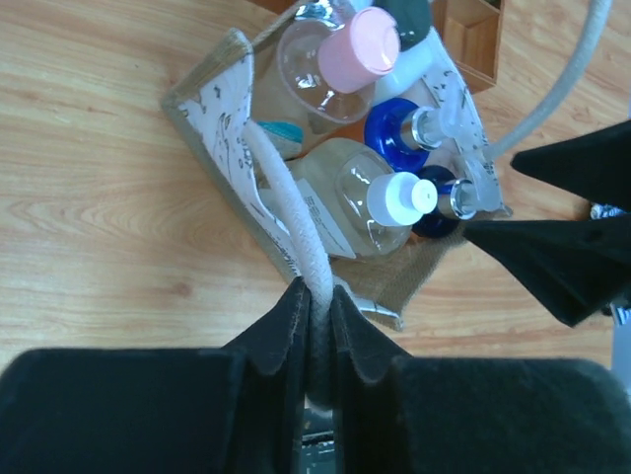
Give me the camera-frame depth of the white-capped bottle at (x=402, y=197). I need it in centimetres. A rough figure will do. 21
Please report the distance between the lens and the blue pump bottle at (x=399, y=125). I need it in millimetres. 256
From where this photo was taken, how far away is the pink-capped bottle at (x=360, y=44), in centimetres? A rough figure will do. 17
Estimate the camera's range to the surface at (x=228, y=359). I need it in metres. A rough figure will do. 0.04
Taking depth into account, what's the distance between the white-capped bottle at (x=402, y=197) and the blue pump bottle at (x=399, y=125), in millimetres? 72
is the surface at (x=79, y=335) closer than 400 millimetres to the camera Yes.
